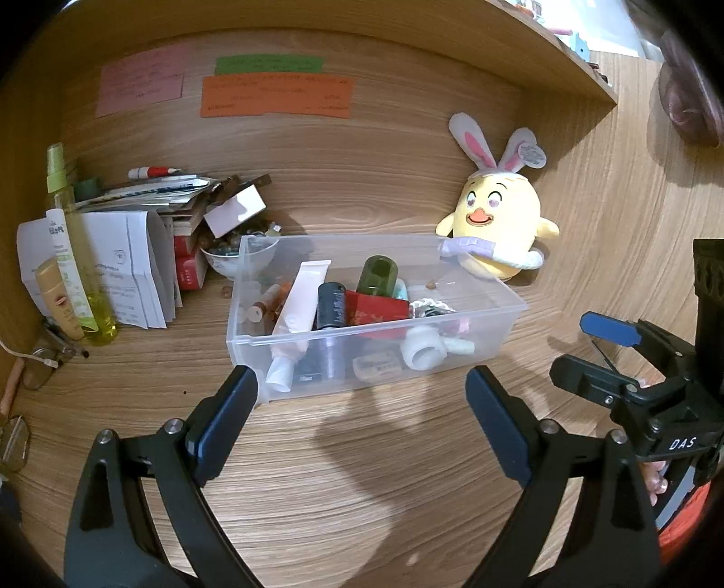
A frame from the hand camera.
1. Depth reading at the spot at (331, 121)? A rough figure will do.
13 in, roughly.
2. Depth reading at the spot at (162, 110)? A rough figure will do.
9 in, roughly.
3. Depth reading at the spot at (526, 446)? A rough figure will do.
2 in, roughly.
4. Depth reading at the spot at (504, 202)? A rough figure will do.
14 in, roughly.
